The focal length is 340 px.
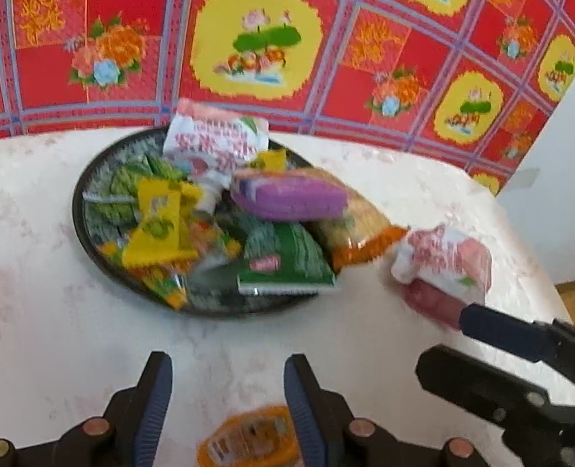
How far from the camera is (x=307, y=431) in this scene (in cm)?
8.4

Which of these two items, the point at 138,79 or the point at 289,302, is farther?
the point at 138,79

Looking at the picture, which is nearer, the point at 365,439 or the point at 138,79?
the point at 365,439

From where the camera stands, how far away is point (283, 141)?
315mm

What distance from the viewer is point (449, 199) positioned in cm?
34.1

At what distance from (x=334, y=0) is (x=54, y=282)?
31.0 cm

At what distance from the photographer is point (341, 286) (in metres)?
0.214

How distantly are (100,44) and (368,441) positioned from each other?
309 millimetres

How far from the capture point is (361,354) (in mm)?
185

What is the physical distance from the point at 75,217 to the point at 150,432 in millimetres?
134

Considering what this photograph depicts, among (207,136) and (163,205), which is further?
(207,136)

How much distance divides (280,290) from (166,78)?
8.69 inches

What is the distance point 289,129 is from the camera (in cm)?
35.1

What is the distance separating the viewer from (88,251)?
0.487ft

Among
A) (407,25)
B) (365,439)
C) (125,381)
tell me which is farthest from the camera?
(407,25)

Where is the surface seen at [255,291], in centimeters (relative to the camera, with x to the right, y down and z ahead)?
(-1.5, 2.7, 15.6)

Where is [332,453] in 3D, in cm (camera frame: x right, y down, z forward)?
(1.3, 5.1, 6.8)

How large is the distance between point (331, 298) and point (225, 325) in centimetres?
6.8

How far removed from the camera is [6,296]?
135 mm

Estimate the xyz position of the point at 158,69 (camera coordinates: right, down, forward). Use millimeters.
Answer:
(-105, -146, 259)

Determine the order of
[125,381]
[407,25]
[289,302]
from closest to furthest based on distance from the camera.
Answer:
[125,381]
[289,302]
[407,25]

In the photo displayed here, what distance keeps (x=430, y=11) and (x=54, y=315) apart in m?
0.408

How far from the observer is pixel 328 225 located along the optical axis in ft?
0.632
